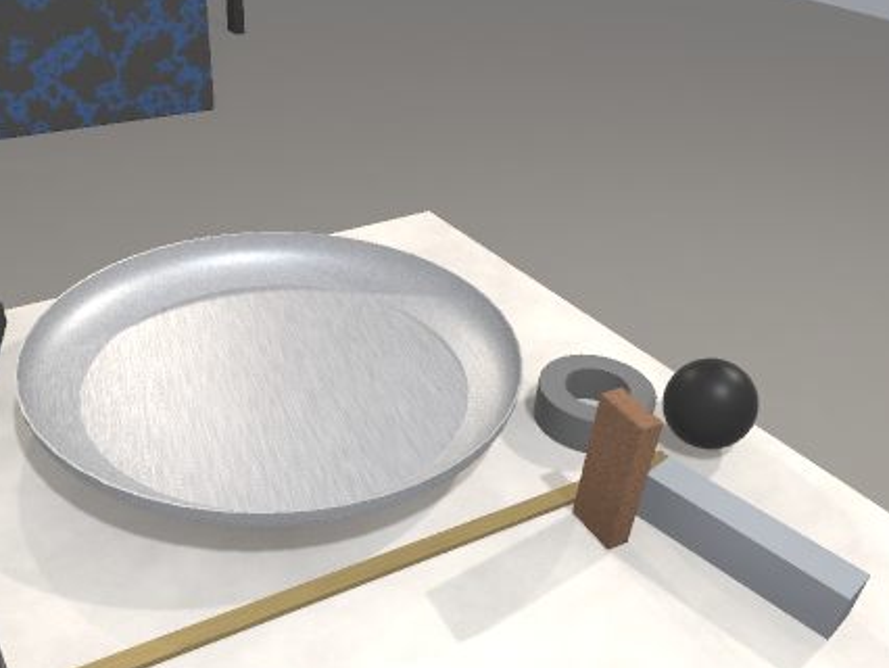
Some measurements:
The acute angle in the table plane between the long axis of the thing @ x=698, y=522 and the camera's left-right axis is 45 deg.
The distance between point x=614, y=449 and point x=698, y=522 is 2.0 inches.
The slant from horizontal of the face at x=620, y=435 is 90 deg.
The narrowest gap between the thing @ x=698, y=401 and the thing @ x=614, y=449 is 2.3 inches.
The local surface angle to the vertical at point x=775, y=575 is 0 deg.
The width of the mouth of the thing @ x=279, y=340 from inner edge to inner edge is 9.1 inches.
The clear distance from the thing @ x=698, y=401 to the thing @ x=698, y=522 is 1.2 inches.
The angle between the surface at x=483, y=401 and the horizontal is 24 deg.
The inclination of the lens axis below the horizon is 32 deg.
